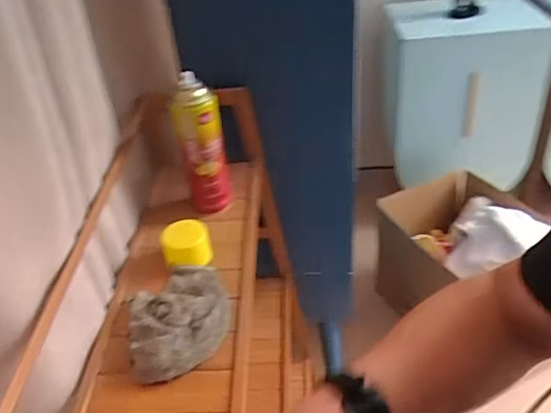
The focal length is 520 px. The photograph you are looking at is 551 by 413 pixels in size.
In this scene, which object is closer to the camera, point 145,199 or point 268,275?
point 145,199

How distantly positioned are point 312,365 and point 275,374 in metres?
0.447

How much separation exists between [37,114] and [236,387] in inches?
15.41

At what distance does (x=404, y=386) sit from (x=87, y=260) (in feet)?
1.520

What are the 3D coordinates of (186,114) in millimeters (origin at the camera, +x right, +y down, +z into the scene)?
(-136, -140, 787)

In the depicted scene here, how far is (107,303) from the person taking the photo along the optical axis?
744 mm

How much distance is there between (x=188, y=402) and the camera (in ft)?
2.046

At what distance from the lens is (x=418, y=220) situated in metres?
2.082

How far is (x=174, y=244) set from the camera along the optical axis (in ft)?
2.549

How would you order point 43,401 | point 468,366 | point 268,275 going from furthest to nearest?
1. point 268,275
2. point 43,401
3. point 468,366

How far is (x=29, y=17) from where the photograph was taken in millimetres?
484

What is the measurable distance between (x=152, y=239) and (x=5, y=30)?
0.464m

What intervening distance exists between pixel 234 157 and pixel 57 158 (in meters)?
0.509

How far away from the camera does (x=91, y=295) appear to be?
0.700 m

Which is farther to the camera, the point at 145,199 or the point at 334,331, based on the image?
the point at 334,331

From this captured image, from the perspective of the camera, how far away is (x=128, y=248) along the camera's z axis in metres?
0.847

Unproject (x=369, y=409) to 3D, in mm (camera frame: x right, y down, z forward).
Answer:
(70, 152, 387)

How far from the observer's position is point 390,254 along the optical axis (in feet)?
5.031

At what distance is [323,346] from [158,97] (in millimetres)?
914

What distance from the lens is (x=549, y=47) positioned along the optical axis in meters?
2.371

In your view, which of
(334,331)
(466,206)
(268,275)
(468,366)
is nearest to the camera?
(468,366)

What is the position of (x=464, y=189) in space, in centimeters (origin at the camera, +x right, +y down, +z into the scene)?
(75.2, -6.6, 205.8)

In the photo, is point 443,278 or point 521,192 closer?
point 443,278
